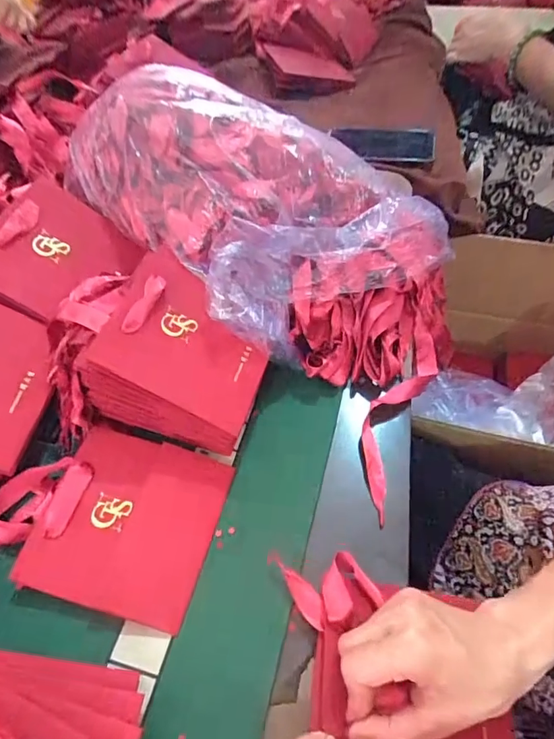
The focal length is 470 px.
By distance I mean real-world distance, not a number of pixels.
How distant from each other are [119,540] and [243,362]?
18.4 centimetres

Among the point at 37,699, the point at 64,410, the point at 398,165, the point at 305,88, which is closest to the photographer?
the point at 37,699

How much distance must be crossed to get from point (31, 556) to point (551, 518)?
473 millimetres

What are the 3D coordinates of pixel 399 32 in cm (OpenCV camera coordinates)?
(23.8, -65.6, 91.1)

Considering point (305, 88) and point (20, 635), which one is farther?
point (305, 88)

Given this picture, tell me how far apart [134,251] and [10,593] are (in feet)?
1.19

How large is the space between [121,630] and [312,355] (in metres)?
0.29

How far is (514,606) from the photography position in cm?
32.6

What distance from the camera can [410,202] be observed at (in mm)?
458

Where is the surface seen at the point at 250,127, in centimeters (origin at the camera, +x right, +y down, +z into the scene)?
(-2.6, -23.5, 45.5)

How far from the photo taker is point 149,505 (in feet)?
1.34

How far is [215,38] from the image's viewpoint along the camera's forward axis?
40.78 inches

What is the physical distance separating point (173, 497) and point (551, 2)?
3.925ft

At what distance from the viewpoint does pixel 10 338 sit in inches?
17.04

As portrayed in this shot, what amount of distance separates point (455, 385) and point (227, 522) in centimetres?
44.4

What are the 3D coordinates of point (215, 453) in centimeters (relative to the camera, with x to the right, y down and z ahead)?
(-5.8, 7.9, 43.9)

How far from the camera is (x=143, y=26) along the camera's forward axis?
103.3 centimetres

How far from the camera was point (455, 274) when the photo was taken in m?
0.78

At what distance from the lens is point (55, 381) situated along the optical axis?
1.424 feet

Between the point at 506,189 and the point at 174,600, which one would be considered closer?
the point at 174,600

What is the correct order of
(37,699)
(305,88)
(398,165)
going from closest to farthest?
1. (37,699)
2. (398,165)
3. (305,88)

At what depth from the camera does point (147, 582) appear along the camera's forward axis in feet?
1.22
